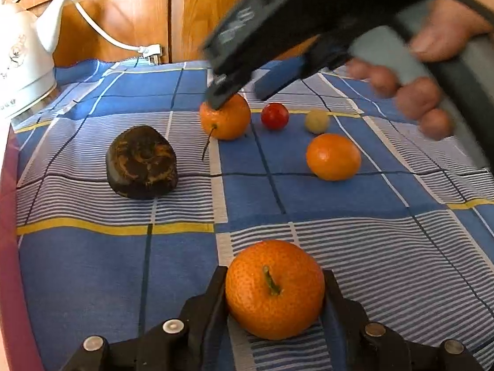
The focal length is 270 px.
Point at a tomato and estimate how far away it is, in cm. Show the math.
Pixel: (274, 117)
Edges: (260, 116), (288, 116)
Span in the image = 288 - 260 = 28 px
Real span ≈ 2.5 cm
Depth = focal length · real span / span in the image = 270 · 2.5 / 28 = 24.1 cm
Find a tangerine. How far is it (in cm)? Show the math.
Pixel: (274, 280)
Edges: (225, 289), (324, 289)
Span in the image = 324 - 225 = 99 px
Real span ≈ 3.7 cm
Depth = focal length · real span / span in the image = 270 · 3.7 / 99 = 10.1 cm
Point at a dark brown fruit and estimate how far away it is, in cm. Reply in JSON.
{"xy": [141, 161], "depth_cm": 14.5}
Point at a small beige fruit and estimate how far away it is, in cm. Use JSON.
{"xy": [318, 119], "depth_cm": 24.2}
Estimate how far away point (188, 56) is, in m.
0.419
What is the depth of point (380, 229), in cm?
16.3
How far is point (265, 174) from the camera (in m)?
0.190
